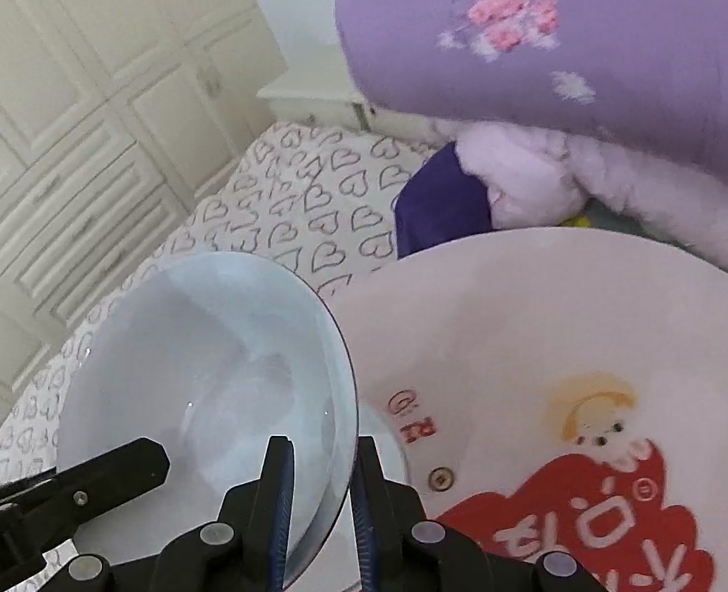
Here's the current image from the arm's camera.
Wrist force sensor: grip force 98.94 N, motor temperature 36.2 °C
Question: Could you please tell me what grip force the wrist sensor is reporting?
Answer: The wrist sensor is reporting a grip force of 98.94 N.

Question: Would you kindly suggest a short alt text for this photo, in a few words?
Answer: Black gripper with a white bowl

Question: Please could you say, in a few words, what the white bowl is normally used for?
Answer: Holding or serving food

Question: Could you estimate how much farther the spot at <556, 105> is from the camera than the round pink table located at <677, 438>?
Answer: 21.7 cm farther.

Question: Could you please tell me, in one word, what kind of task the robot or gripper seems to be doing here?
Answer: Stacking

